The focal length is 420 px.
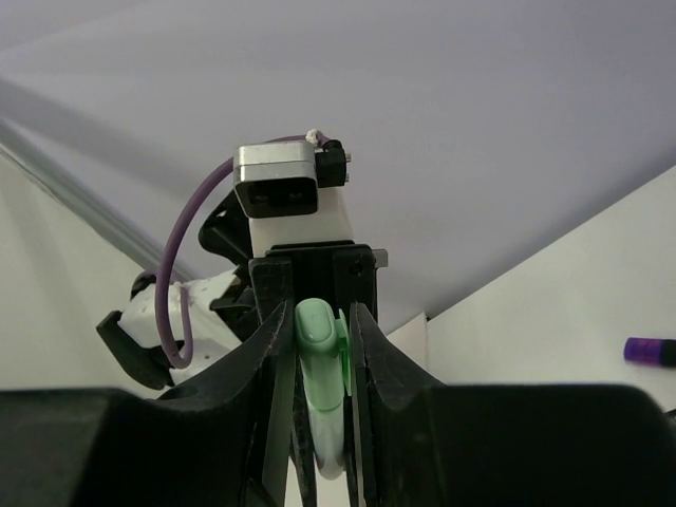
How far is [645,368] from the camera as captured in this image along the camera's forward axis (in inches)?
15.34

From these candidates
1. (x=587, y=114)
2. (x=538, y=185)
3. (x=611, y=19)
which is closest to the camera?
(x=611, y=19)

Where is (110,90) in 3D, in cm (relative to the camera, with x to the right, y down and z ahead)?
(-34.8, -25.2, 62.6)

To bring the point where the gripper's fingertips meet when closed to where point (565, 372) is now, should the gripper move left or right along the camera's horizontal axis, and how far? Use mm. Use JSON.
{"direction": "right", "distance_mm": 251}

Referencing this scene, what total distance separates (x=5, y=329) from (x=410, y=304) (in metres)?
0.704

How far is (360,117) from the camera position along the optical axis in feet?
1.945

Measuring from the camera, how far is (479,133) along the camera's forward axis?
0.572m

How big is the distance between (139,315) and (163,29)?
389mm

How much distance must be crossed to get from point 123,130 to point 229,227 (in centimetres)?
49.2

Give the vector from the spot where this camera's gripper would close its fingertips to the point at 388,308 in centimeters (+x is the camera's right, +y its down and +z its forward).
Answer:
(9.4, 7.7, 62.4)

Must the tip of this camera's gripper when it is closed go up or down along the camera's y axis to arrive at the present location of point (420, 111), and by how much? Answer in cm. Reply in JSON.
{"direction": "up", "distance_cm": 21.9}

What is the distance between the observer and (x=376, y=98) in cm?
57.5

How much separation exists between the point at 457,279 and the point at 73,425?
27.98 inches

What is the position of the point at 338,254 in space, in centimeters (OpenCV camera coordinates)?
(-0.1, -0.1, 22.4)

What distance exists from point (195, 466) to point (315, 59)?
0.590 meters

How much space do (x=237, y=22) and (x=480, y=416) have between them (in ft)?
2.036

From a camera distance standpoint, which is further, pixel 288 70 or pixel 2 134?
pixel 2 134

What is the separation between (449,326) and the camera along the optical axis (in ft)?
2.205

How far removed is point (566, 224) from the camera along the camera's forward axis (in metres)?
0.615

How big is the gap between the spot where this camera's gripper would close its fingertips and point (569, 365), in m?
0.412

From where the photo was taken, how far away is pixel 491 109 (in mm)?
552

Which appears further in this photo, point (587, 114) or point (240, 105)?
point (240, 105)

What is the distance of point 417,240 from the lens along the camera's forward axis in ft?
2.239

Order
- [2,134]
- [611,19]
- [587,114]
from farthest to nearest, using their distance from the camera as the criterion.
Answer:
1. [2,134]
2. [587,114]
3. [611,19]

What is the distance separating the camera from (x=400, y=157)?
61.3cm

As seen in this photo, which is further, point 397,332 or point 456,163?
point 397,332

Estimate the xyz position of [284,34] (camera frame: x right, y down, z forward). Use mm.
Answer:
(-72, -291, 542)
